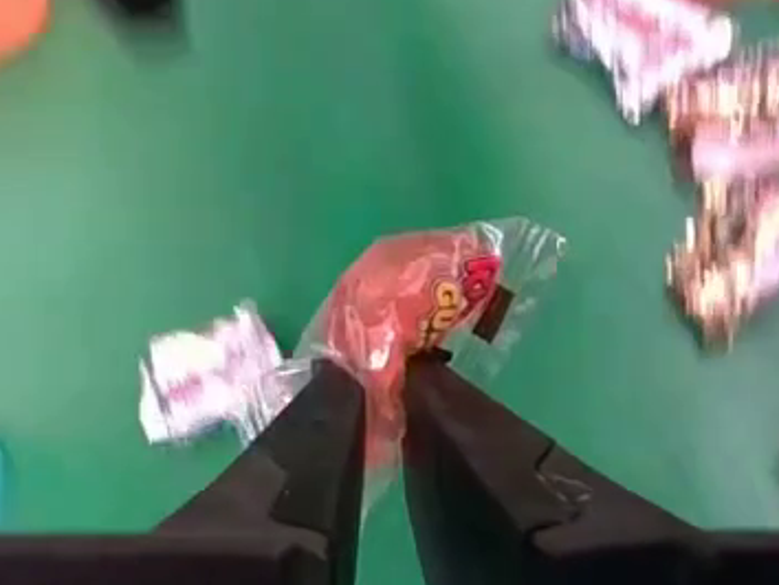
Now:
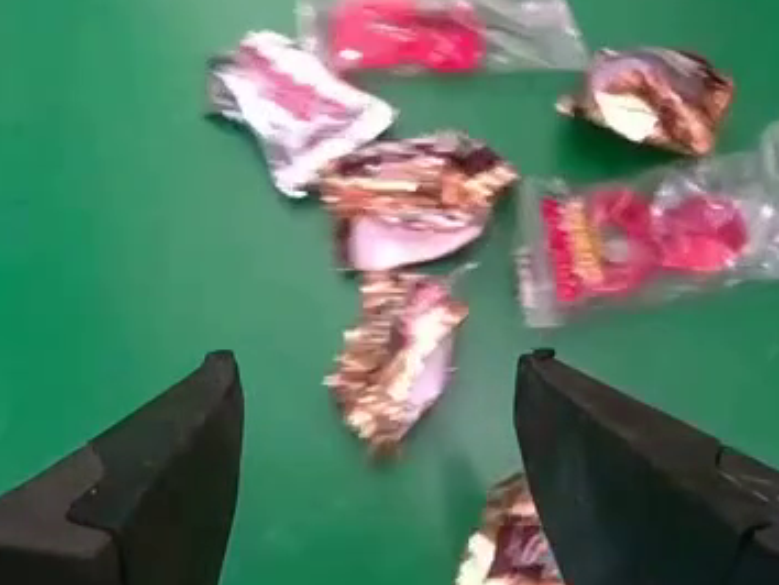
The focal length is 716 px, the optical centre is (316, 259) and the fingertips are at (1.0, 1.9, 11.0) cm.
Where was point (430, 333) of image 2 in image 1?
[770, 234]
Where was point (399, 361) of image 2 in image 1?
[737, 259]
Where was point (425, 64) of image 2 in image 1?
out of view
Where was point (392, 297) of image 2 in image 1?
[735, 200]
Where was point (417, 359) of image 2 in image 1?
[756, 257]
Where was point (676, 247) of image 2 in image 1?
out of view
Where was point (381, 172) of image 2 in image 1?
[724, 91]
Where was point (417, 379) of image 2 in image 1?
[756, 275]
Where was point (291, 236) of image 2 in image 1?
[632, 149]
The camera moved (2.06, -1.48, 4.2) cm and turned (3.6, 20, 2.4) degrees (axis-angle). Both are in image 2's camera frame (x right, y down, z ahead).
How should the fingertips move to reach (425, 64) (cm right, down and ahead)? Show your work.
Match in image 1: out of view, so can't triangulate
Estimated depth ≈ 19.8 cm
Right of the camera = (x − centre x) × depth ÷ focal length = (425 − 316) × 19.8 ÷ 716 = 3.0 cm
Down from the camera = (y − centre y) × depth ÷ focal length = (64 − 259) × 19.8 ÷ 716 = -5.4 cm
Offset = (right, down, depth) − fingertips = (3.0, -5.4, 19.8) − (1.0, 1.9, 11.0) = (2.0, -7.3, 8.8) cm
Between the fingers? no
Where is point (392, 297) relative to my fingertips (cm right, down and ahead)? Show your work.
Match in image 1: (735, 200)
Lens distortion: small
With the camera's turn undone = (735, 200) rotated by (-3.6, -20, -2.4) degrees = (444, 240)
Disparity in y = 240 − 297 = -57 px
Pixels from centre = 240 − 259 = -19 px
Depth = (focal length × move down − pixels from centre × move ahead) ÷ disparity = (716 × (-1.48) − (-19) × 4.2) ÷ (-57) = (-1059.68 − (-79.8)) ÷ (-57) = -979.88 ÷ (-57) = 17.2 cm
Right of the camera = (x − centre x) × depth ÷ focal length = (392 − 316) × 17.2 ÷ 716 = 1.8 cm
Down from the camera = (y − centre y) × depth ÷ focal length = (297 − 259) × 17.2 ÷ 716 = 0.9 cm
Offset = (right, down, depth) − fingertips = (1.8, 0.9, 17.2) − (1.0, 1.9, 11.0) = (0.8, -1.0, 6.2) cm
Between the fingers? no
